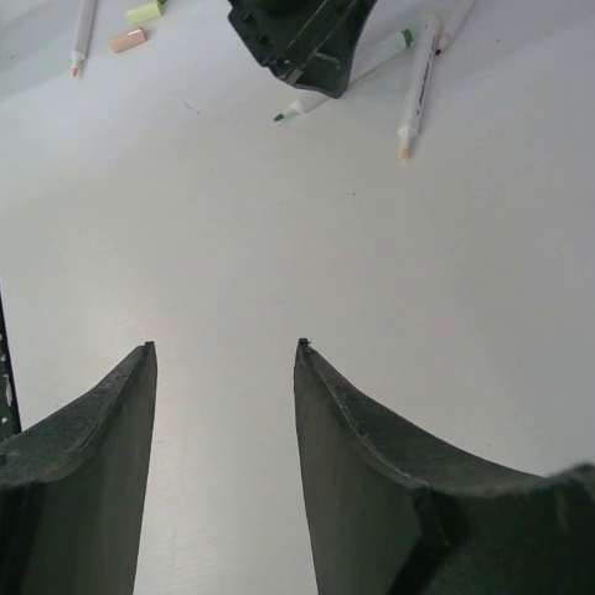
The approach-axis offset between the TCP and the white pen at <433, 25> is 30 cm.
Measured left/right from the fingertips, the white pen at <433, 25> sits 14 cm to the right.
